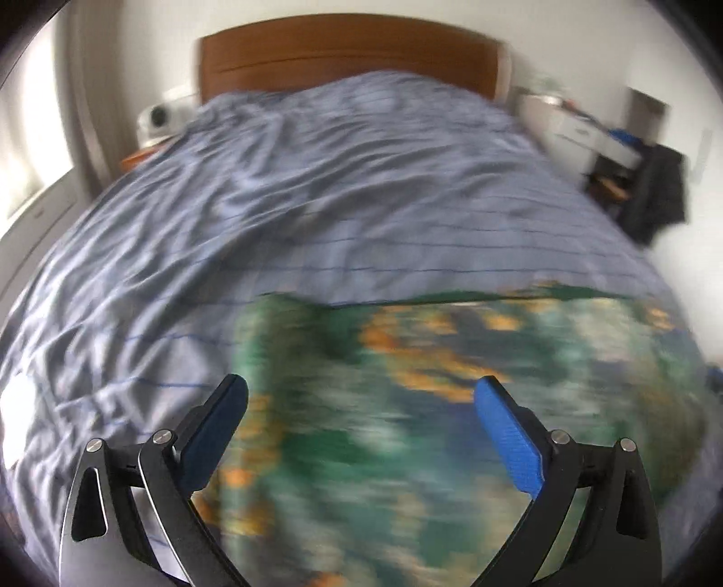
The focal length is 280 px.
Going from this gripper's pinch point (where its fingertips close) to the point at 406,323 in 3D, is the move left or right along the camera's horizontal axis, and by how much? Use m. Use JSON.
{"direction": "right", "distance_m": 0.033}

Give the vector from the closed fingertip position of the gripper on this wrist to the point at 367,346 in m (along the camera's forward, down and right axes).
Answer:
(0.061, -0.002, 0.004)

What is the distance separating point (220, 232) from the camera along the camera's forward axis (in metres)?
0.32

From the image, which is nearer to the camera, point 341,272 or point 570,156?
point 341,272

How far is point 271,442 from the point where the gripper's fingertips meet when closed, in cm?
6.9

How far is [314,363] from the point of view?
7.02 inches

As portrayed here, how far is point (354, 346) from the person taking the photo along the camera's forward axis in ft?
0.63

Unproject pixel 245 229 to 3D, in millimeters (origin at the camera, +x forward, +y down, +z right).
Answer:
(302, -82, -139)

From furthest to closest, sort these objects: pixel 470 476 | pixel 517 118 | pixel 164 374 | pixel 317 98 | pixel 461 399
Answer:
pixel 517 118 → pixel 317 98 → pixel 164 374 → pixel 461 399 → pixel 470 476

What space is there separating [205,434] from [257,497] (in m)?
0.08

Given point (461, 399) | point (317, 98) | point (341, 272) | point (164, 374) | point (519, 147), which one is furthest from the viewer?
point (317, 98)

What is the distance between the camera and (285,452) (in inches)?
5.22

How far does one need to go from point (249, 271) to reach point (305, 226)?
94mm

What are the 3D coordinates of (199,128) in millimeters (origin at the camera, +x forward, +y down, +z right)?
(825, -691, -658)

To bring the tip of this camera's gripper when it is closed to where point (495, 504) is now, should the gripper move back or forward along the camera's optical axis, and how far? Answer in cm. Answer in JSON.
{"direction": "back", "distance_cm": 2.1}

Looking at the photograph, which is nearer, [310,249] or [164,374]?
[164,374]

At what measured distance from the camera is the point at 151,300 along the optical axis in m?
0.22

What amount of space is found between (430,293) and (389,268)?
2.25 inches

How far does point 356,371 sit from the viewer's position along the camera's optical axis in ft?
0.57

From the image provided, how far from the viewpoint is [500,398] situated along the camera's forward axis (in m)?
0.09

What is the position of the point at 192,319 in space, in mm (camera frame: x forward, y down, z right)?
(227, 20, -160)

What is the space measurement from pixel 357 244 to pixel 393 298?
94mm

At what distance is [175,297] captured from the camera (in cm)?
22.7

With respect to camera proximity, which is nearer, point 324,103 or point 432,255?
point 432,255

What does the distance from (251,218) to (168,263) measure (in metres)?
0.12

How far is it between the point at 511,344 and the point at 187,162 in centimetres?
78.4

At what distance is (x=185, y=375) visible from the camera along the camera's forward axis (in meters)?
0.20
